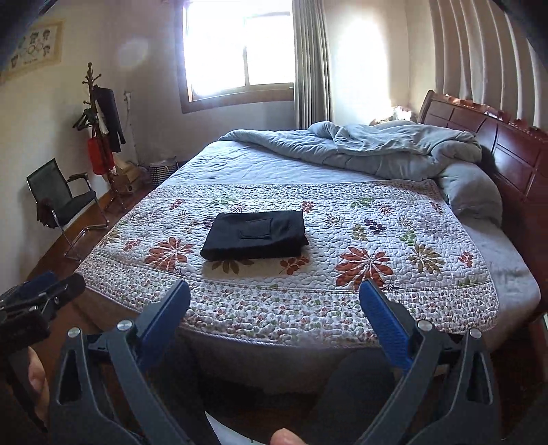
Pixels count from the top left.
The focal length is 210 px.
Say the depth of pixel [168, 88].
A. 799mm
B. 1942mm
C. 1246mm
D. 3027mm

B.

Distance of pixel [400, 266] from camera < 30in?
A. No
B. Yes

B.

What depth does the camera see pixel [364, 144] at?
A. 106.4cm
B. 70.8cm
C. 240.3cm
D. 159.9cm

A.

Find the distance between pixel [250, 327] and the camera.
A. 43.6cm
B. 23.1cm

A.

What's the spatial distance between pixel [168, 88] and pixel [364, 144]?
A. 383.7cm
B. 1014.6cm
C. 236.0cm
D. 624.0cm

C.

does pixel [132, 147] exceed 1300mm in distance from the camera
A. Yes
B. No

A.

